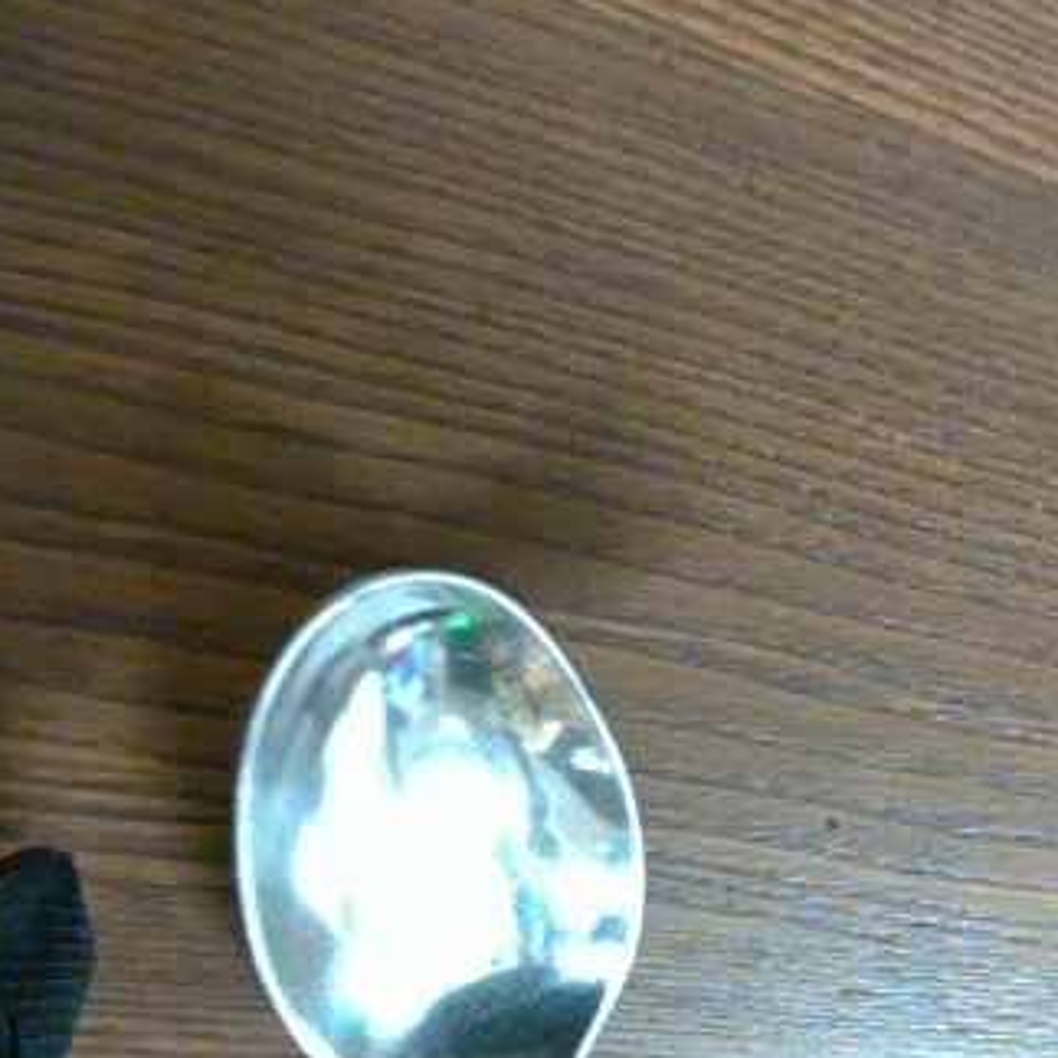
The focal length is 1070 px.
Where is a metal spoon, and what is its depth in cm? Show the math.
Position in the image: (440, 820)
Endpoints: (237, 841), (640, 841)
Size in the image = 640 - 237 = 403 px
Actual size ≈ 4.1 cm
Distance = focal length · actual size / size in the image = 1070 · 4.1 / 403 = 10.9 cm
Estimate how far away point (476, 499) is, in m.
0.122
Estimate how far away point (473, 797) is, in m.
0.110
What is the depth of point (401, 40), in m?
0.121
